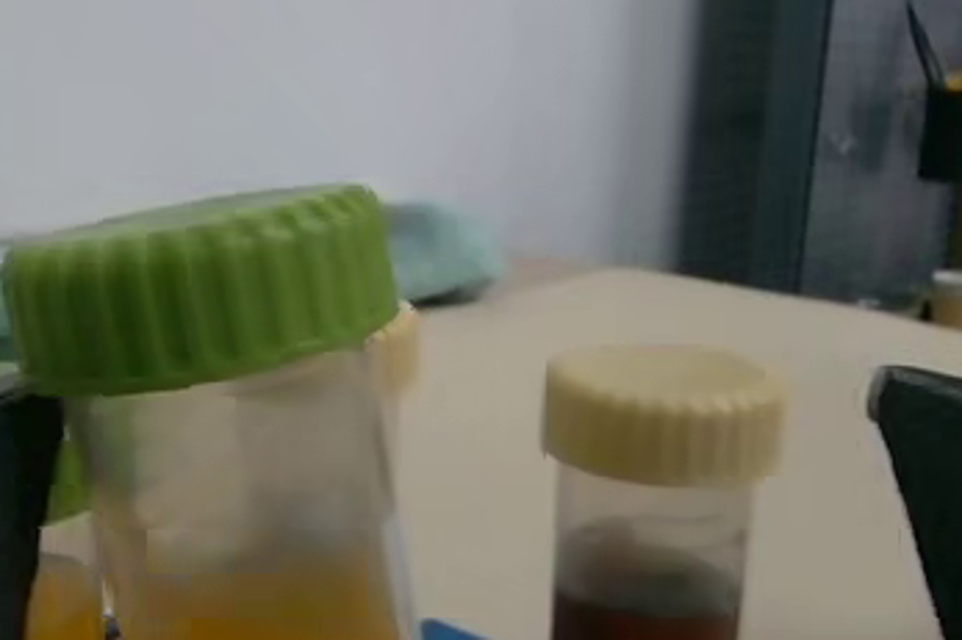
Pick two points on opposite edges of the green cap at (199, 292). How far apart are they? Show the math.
True size ≈ 3.1 cm
Opposite edges: (12, 328), (388, 257)
Size in pixels = √((388 − 12)² + (328 − 257)²) = 383 px
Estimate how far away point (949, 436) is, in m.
0.087
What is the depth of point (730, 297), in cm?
80.4
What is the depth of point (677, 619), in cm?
15.6
